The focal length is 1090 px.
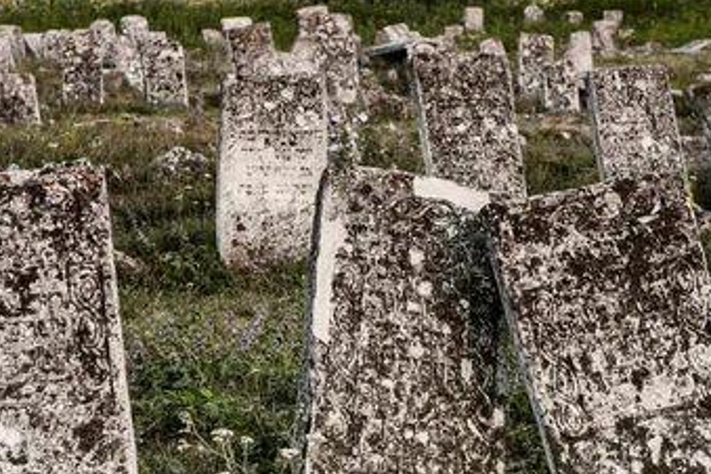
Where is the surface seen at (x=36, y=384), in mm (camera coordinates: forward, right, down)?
(4185, -1216, 564)

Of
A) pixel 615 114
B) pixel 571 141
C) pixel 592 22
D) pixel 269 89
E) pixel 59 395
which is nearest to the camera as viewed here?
pixel 59 395

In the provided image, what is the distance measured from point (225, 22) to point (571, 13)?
9368mm

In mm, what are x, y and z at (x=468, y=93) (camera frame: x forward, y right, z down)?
(10331, 1080, -1369)

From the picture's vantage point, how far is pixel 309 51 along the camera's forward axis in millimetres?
15729

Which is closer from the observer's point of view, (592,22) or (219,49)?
(219,49)

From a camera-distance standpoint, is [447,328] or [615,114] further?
[615,114]

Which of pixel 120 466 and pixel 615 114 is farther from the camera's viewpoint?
pixel 615 114

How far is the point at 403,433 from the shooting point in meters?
4.37

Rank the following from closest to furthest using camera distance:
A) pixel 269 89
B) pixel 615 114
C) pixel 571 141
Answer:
pixel 269 89
pixel 615 114
pixel 571 141

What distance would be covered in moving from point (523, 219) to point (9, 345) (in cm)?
204

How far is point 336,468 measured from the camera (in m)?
4.30

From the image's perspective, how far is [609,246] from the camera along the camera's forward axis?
4356 mm

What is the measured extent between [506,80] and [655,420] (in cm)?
666

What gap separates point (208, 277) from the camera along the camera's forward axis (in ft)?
29.8

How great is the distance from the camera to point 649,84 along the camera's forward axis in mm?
11445

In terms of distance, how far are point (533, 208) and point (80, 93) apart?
527 inches

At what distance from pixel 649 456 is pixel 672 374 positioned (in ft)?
1.11

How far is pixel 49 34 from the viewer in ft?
75.0

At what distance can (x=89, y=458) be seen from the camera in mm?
4189

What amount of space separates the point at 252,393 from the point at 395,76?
13.7 meters

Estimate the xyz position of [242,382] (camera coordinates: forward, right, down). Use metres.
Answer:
(6.24, -0.65, 0.83)

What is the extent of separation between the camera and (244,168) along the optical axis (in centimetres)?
949
